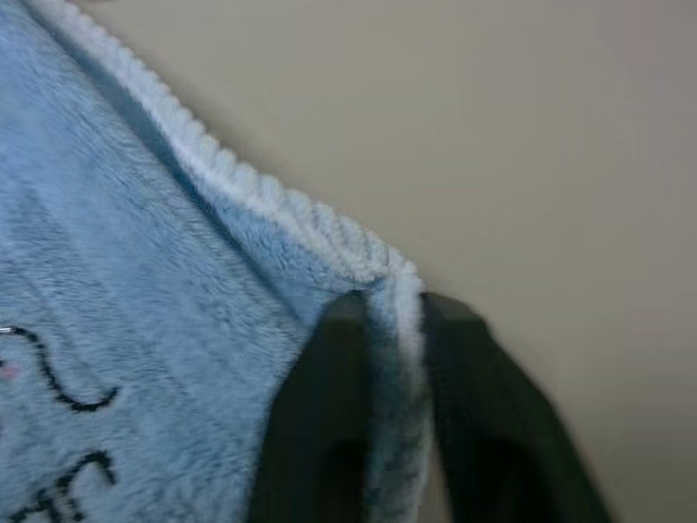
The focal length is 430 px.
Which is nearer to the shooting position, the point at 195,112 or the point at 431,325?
the point at 431,325

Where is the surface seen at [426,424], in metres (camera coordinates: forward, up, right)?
(0.081, -0.031, 0.016)

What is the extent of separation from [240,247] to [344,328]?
0.119 ft

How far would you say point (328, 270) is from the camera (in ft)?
0.303

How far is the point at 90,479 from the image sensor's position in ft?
0.286

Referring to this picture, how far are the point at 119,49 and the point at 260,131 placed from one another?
4.2 centimetres

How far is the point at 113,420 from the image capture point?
0.090 meters

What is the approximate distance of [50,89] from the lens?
11.2 centimetres

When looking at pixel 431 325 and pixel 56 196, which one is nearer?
pixel 431 325

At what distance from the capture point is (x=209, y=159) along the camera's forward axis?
3.96 inches

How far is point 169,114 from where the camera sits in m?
0.107

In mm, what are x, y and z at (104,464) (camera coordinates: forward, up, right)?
(88, -42, -49)

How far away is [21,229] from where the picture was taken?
10.8cm

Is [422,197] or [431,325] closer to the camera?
[431,325]

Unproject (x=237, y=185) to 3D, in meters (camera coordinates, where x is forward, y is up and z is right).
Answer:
(0.098, 0.017, -0.024)

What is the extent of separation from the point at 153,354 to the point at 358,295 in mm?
48

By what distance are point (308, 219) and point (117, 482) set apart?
0.067m

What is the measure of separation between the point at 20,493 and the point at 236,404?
1.95 inches

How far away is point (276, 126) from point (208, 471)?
0.289 feet

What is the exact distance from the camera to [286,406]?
0.218 feet

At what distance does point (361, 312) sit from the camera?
0.254 ft
